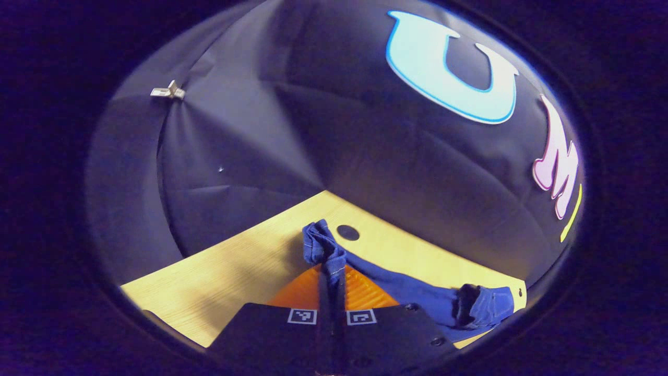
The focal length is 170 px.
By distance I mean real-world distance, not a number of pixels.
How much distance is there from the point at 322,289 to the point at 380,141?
1.022 ft

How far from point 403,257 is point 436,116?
329 mm

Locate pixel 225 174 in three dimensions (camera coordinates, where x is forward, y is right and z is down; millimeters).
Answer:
(393, -298, -51)

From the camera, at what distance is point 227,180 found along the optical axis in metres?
0.40

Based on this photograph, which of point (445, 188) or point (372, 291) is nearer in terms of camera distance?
point (372, 291)

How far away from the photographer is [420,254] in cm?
33.3

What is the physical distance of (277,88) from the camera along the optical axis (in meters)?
0.34

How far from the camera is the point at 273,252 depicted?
0.799ft

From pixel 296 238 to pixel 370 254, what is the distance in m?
0.15

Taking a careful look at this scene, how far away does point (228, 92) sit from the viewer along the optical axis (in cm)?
29.4

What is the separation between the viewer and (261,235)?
26.9 centimetres

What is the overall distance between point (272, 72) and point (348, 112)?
0.25 metres

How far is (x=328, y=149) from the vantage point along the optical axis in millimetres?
392

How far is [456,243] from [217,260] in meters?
0.53

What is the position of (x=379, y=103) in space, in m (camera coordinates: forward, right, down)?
(0.273, 0.089, -0.192)

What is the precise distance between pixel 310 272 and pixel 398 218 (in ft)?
1.10

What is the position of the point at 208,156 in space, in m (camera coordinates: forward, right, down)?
(0.344, -0.330, -0.102)

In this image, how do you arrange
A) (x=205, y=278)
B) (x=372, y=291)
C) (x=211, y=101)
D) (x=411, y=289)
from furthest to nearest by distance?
(x=211, y=101) → (x=411, y=289) → (x=205, y=278) → (x=372, y=291)

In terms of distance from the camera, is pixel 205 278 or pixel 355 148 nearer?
pixel 205 278

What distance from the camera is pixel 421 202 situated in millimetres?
346

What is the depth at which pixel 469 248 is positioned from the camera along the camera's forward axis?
320 mm

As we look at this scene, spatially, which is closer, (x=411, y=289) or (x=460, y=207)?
(x=411, y=289)

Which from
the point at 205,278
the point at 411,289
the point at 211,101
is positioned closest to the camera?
the point at 205,278
